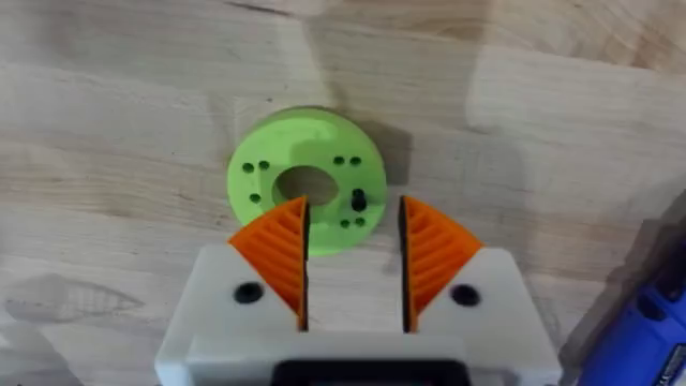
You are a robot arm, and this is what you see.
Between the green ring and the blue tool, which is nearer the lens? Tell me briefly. The green ring.
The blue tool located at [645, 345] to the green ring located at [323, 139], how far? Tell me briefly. About 9.3 in apart.
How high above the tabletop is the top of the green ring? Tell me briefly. It reaches 0.8 in.
